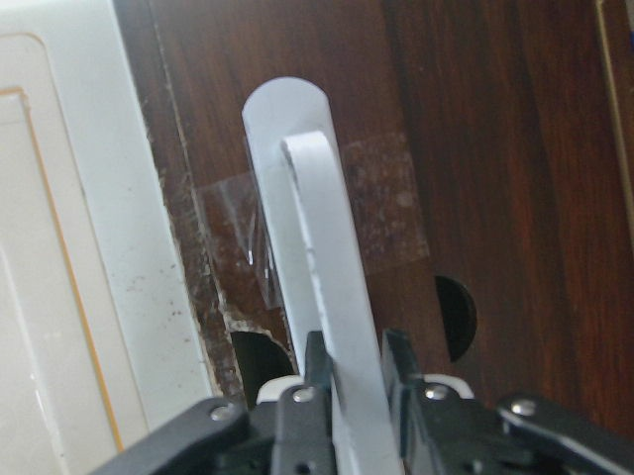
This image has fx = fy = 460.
The depth of pixel (154, 76) is 16.8 cm.
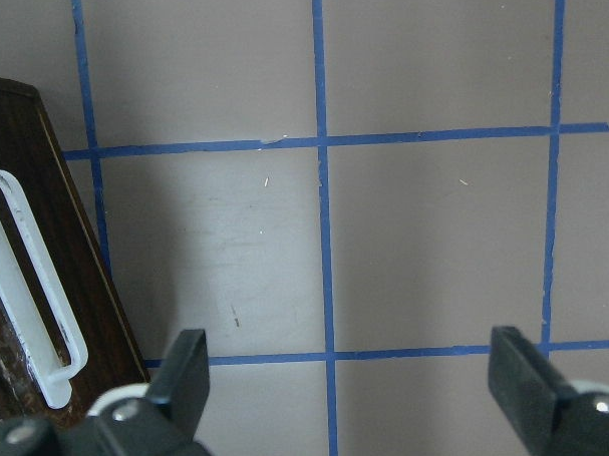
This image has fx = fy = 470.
The depth of pixel (173, 110) is 48.1 cm.
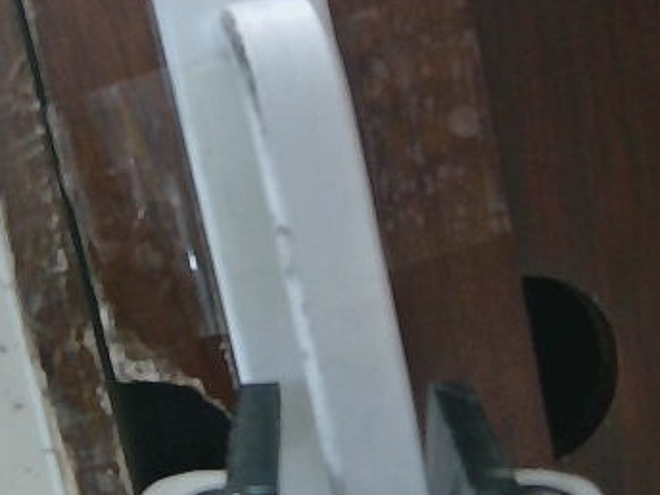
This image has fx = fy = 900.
The depth of pixel (250, 227) is 15.1 cm.
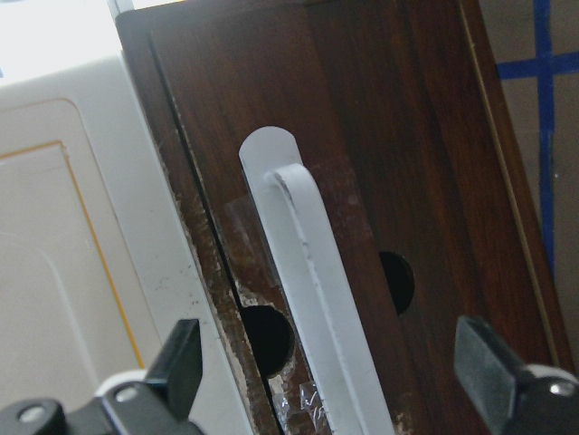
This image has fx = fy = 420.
The depth of pixel (435, 82) is 24.9 cm.
